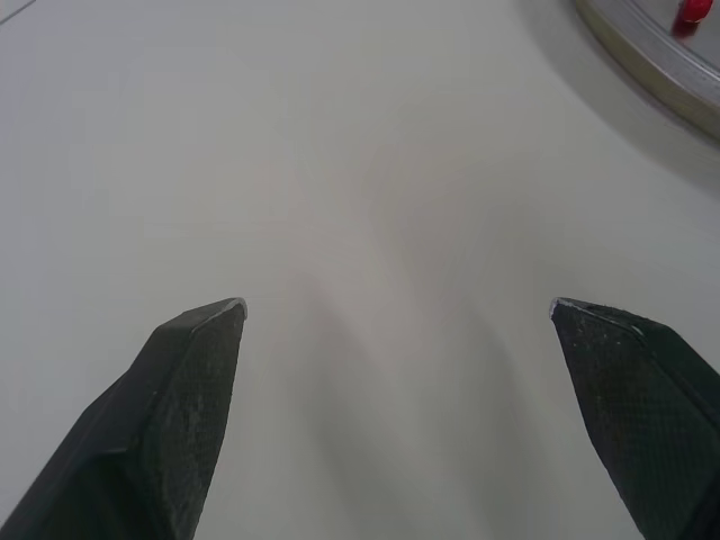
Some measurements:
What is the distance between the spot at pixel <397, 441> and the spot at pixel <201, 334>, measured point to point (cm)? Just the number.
7.6
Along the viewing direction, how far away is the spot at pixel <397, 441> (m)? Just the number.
0.127
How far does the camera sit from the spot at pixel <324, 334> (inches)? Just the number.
5.5
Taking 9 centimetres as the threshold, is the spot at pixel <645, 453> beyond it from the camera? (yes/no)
no
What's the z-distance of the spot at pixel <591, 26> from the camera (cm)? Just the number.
15.1
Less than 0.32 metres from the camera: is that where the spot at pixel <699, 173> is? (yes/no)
yes
